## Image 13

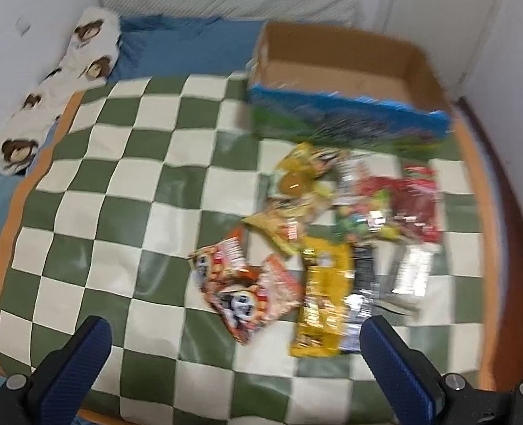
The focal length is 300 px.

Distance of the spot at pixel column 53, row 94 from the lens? 89.3 cm
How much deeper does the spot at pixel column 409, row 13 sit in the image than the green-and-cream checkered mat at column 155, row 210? 90.2 cm
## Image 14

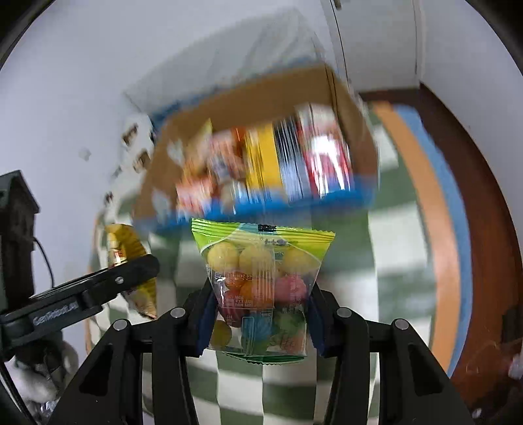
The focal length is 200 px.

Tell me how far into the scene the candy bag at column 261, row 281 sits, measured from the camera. 9.2 cm
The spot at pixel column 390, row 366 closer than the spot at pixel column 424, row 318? yes
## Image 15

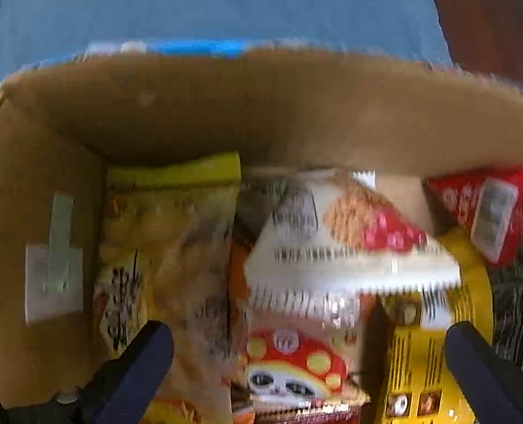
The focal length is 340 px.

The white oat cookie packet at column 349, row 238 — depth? 10.7 cm
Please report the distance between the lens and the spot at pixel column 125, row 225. 14.0 cm
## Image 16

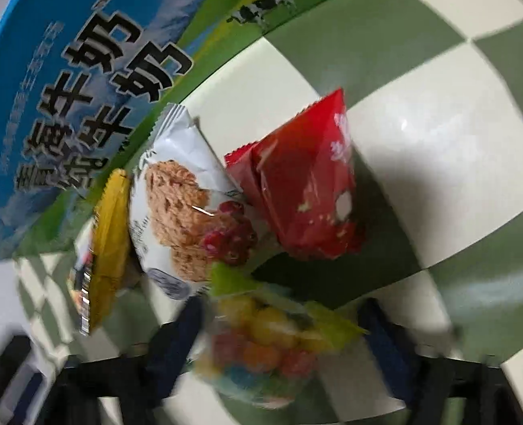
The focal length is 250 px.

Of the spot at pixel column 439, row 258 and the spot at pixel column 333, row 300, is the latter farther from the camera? yes
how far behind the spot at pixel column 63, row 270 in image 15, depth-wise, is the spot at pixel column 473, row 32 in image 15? 93.6 cm
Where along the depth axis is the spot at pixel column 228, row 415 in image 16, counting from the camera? 12.6 cm
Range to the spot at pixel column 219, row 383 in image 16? 8.3 cm
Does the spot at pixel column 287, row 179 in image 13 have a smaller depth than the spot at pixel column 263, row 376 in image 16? no
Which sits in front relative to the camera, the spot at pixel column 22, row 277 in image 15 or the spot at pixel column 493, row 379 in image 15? the spot at pixel column 493, row 379 in image 15
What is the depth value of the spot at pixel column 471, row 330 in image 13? 37.3 cm
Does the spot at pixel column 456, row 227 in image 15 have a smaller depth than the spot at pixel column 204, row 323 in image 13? yes
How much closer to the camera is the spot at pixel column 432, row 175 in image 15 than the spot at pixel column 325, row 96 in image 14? 10.3 cm
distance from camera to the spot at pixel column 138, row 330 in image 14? 6.3 cm
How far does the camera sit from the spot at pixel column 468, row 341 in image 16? 7.0 cm
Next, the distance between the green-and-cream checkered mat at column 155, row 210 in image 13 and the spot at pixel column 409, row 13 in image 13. 181.6 cm
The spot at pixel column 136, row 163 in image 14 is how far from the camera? 96.6 cm
